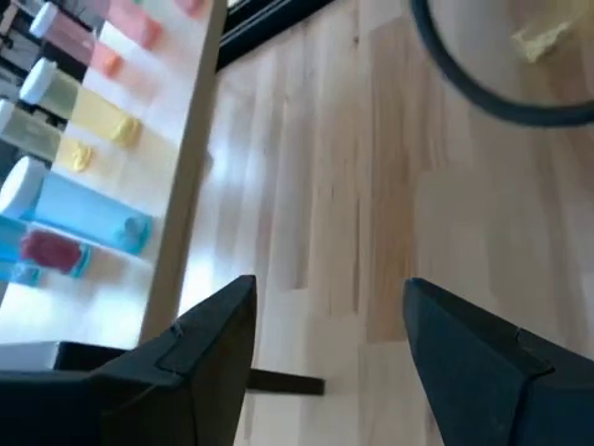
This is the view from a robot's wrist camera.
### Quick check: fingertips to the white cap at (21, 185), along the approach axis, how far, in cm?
Something like 5.7 cm.

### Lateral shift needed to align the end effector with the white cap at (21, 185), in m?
Should be 0.121 m left.

